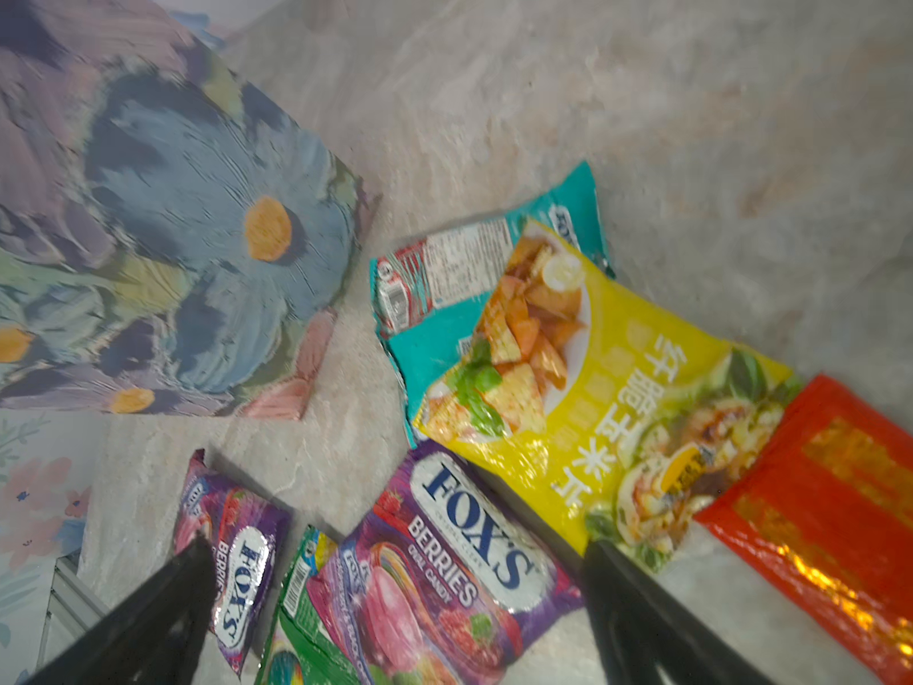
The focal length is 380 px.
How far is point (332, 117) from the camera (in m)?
0.385
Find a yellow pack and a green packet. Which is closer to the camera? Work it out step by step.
Yellow pack: at (618, 412), depth ≈ 18.7 cm
Green packet: at (302, 657), depth ≈ 27.7 cm
Compare the depths: 18.7 < 27.7
Closer to the camera: yellow pack
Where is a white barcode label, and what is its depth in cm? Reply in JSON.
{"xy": [302, 569], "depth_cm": 30.1}
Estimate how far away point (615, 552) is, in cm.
8.6
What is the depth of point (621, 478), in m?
0.189
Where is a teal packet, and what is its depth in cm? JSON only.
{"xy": [435, 279], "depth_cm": 26.5}
